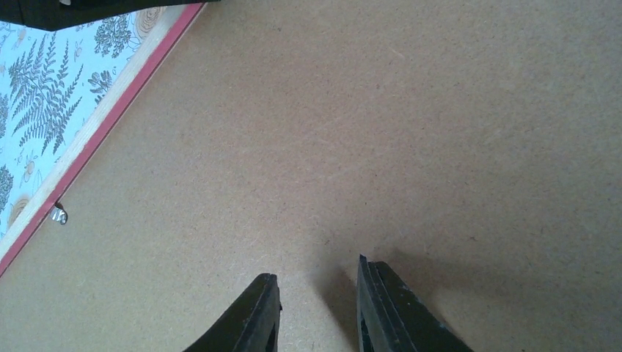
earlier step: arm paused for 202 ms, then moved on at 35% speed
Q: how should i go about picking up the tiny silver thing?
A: pinch it gently with just the fingertips and move slowly, since it's small and easy to knock away.
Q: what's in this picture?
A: a plain brown surface with dark gripper fingers at the bottom, and a red and white edge next to a pale blue fern-patterned area in the top left.
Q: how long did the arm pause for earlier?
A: 202 ms
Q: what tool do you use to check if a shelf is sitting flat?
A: a spirit level
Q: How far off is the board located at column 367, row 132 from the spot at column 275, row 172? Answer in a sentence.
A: Between the spot at column 275, row 172 and the board located at column 367, row 132, the distance is 1.7 inches.
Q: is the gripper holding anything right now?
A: nothing that i can see
